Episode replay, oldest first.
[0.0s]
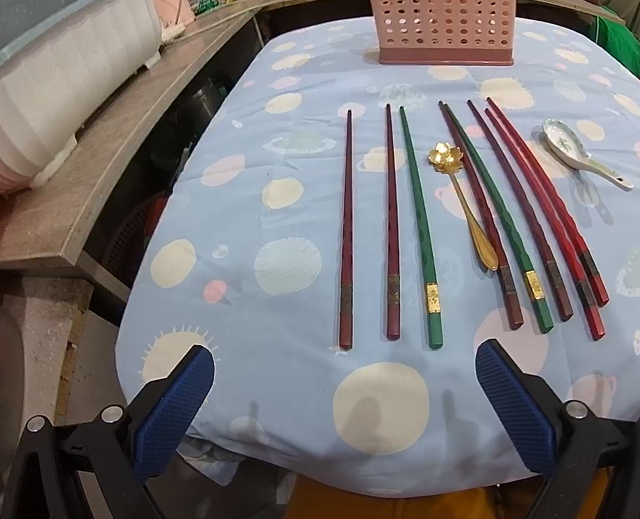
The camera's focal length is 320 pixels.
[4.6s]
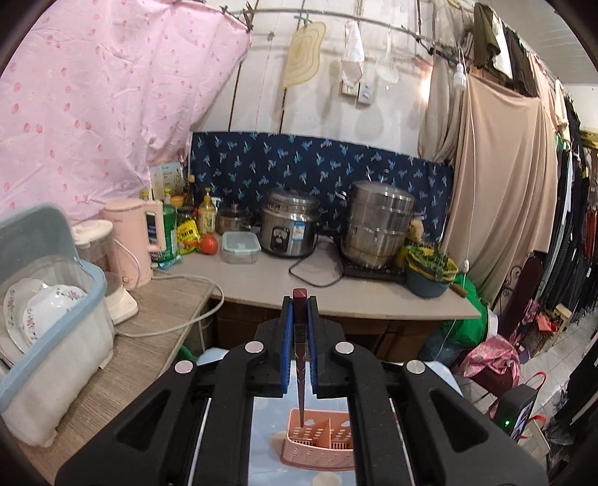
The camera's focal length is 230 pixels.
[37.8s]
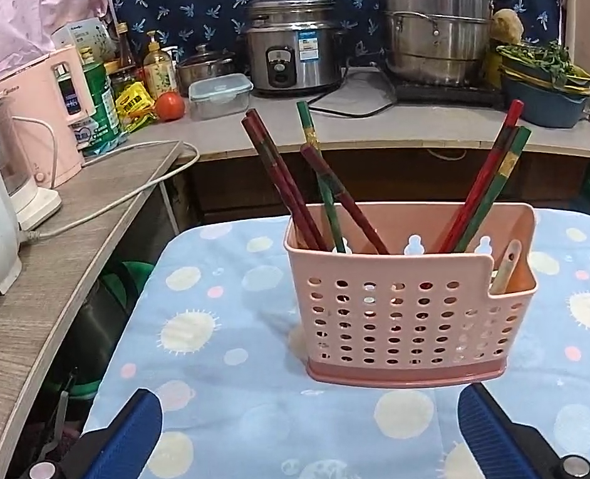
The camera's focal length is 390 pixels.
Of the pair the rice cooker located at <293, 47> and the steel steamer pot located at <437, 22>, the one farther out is the rice cooker.
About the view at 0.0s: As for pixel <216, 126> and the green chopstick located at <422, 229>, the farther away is pixel <216, 126>.
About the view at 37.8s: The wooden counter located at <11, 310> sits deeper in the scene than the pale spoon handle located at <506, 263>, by seven centimetres.
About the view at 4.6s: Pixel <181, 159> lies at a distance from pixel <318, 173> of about seventy-three centimetres.
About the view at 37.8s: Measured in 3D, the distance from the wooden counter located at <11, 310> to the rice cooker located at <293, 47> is eighty centimetres.
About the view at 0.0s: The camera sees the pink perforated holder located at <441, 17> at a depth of twenty-eight centimetres.
